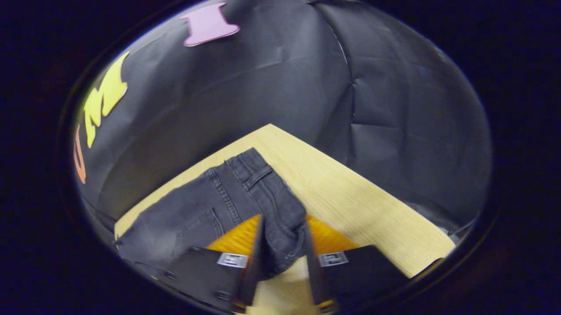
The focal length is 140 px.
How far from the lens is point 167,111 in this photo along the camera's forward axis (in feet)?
0.823

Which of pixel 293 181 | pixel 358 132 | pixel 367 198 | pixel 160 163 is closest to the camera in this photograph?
pixel 367 198

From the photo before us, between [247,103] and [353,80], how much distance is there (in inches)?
17.09

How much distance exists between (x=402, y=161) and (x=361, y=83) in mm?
454

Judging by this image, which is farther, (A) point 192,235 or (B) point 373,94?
(B) point 373,94

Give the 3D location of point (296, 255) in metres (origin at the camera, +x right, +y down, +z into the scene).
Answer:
(0.014, 0.098, 0.101)

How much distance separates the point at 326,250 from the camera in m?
0.069

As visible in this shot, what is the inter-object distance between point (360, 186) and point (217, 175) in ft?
0.626

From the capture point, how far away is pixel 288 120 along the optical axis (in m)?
0.450

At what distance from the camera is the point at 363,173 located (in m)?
0.701

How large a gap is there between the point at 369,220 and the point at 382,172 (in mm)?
665

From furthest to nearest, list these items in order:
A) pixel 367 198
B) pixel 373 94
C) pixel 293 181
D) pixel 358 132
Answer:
pixel 358 132, pixel 373 94, pixel 293 181, pixel 367 198

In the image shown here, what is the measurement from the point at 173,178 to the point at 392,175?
979mm

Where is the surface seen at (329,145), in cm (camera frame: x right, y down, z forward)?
(21.3, -7.8, 59.6)

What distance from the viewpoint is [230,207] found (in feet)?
0.503

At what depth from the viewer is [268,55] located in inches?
12.27

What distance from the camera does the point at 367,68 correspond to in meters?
0.350

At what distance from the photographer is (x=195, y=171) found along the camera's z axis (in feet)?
1.091

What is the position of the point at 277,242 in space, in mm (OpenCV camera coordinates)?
(-4, 86, 111)

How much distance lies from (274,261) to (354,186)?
139 mm

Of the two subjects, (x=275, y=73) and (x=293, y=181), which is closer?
(x=293, y=181)

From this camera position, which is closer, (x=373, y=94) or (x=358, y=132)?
(x=373, y=94)

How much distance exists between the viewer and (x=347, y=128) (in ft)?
1.953
